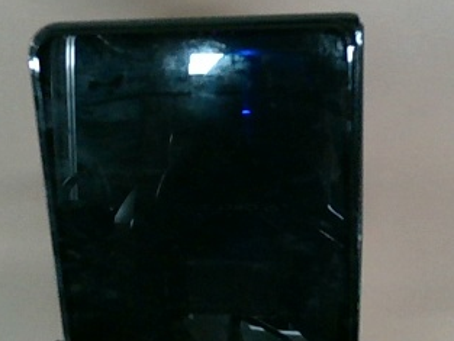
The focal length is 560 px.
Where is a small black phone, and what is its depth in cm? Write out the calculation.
Position in the image: (200, 138)
Edge pixels: (55, 253), (358, 253)
Size in the image = 358 - 55 = 303 px
Real size ≈ 6.9 cm
Distance = focal length * real size / size in the image = 560 * 6.9 / 303 = 12.8 cm
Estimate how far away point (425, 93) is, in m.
0.243
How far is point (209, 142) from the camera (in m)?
0.121
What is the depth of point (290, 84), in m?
0.118
